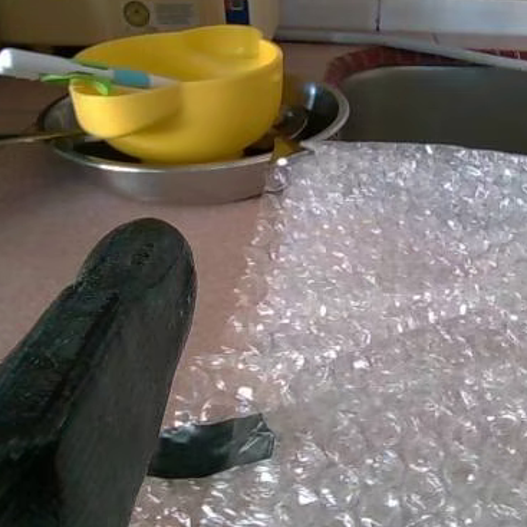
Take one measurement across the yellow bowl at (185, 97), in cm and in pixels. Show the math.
Actual span ~ 10.1 cm
Opposite edges: (75, 111), (282, 85)
Span in pixels = sqrt((282 - 75)**2 + (111 - 85)**2) = 209 px
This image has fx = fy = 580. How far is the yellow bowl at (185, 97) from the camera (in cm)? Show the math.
Depth = focal length * actual span / span in pixels = 580 * 10.1 / 209 = 28.0 cm
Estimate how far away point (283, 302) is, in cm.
19.0
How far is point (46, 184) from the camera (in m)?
0.298
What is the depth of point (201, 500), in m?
0.142
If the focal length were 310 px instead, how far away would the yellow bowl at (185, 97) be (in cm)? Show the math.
Depth = focal length * actual span / span in pixels = 310 * 10.1 / 209 = 15.0 cm
